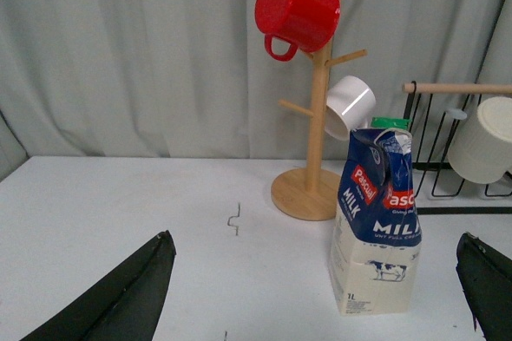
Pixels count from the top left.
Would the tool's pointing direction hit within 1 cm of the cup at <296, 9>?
No.
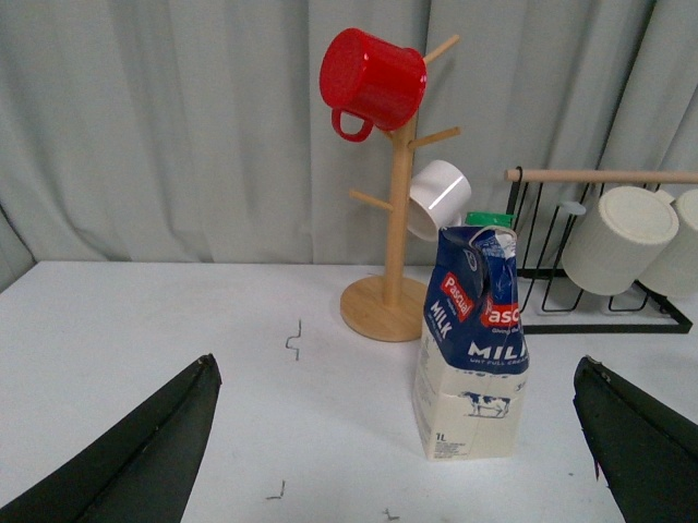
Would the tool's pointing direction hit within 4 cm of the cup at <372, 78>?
Yes.
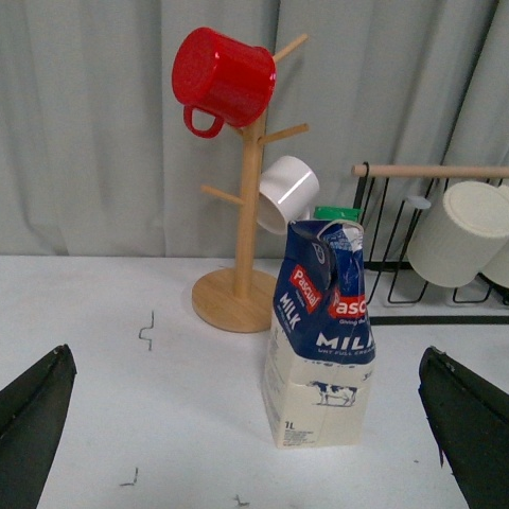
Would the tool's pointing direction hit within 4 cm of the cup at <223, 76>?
Yes.
